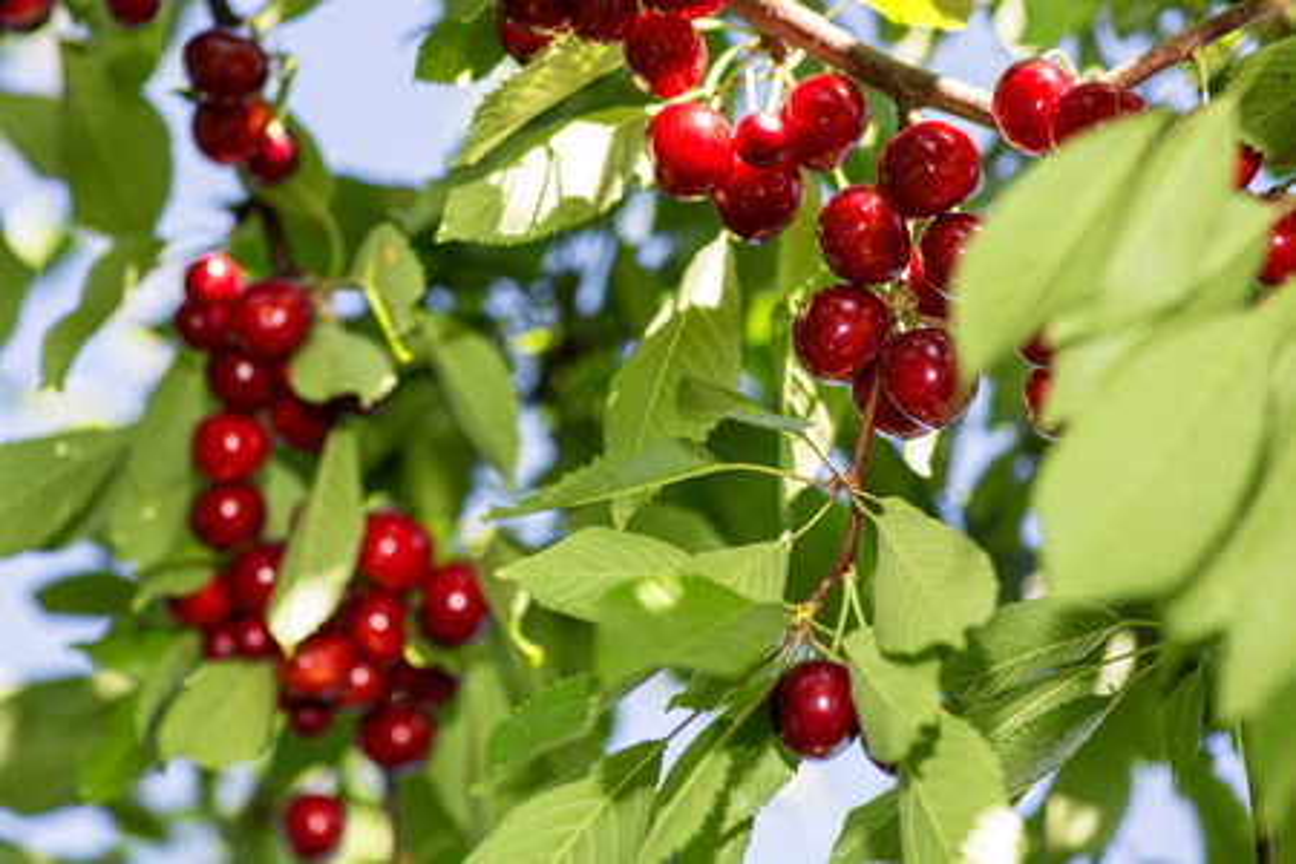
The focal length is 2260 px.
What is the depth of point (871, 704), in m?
0.36
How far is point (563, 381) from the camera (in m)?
0.76
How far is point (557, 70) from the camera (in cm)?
45.3
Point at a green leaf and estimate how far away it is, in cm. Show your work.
Position in the image: (321, 545)
Edge pixels: (289, 649), (352, 433)
Apparent size = √((352 − 289)² + (649 − 433)²) = 225 px
Actual size ≈ 5.6 cm
Depth = focal length × actual size ÷ apparent size = 2260 × 5.6 ÷ 225 = 56.2 cm
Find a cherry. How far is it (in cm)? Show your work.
Position in the image: (865, 234)
Edge pixels: (845, 188), (885, 280)
Apparent size = √((885 − 845)² + (280 − 188)²) = 100 px
Actual size ≈ 1.8 cm
Depth = focal length × actual size ÷ apparent size = 2260 × 1.8 ÷ 100 = 40.7 cm
